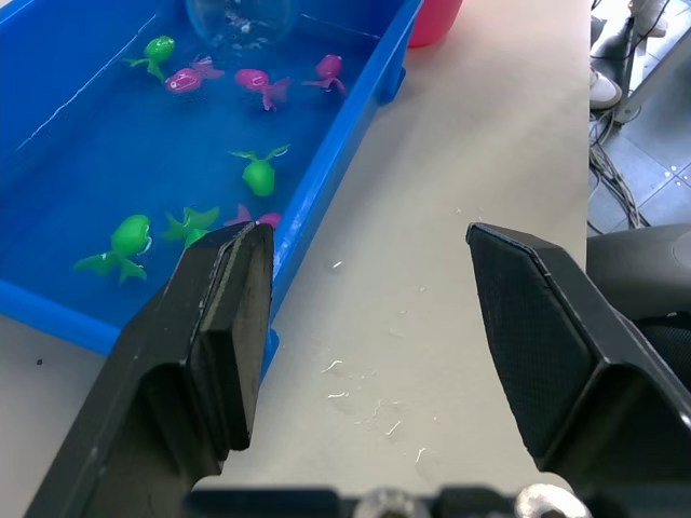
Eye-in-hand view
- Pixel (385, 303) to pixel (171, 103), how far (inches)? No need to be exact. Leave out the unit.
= 7
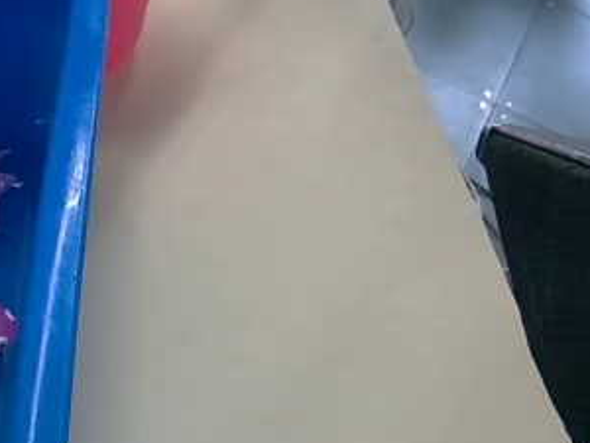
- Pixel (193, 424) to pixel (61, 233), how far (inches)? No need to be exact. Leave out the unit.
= 3
